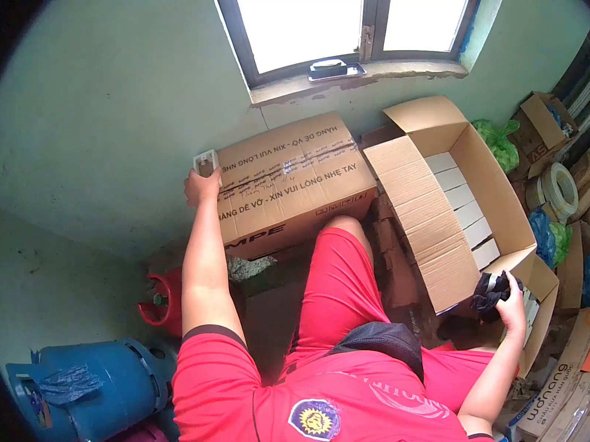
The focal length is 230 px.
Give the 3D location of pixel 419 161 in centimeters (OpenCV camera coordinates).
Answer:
(32.7, -16.2, 52.3)

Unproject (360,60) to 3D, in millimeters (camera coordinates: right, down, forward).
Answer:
(193, -514, 568)

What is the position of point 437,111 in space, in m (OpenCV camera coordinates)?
(0.465, -0.374, 0.585)

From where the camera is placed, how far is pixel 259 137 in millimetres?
666

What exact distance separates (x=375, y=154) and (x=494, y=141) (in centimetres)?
84.5

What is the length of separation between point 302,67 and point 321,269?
589mm

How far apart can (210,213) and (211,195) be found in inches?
2.14

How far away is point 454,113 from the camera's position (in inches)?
22.46

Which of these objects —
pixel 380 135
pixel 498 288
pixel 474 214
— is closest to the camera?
pixel 498 288

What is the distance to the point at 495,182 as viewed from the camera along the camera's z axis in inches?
20.53

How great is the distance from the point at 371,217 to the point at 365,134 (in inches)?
12.48

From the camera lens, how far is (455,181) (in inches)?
27.89

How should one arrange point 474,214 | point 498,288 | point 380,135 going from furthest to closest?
point 380,135 → point 474,214 → point 498,288

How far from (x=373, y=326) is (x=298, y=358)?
0.189 m

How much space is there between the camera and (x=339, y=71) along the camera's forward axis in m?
0.544

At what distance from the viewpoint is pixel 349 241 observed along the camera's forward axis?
539 mm

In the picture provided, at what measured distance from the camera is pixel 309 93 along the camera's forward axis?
0.570 m

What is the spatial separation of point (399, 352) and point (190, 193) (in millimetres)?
621

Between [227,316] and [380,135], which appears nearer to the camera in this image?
[227,316]

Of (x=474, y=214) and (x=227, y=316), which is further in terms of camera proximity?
(x=474, y=214)

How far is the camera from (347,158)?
59.8 cm

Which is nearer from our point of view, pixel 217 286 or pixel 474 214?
pixel 217 286

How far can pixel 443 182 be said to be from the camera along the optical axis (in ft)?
2.418
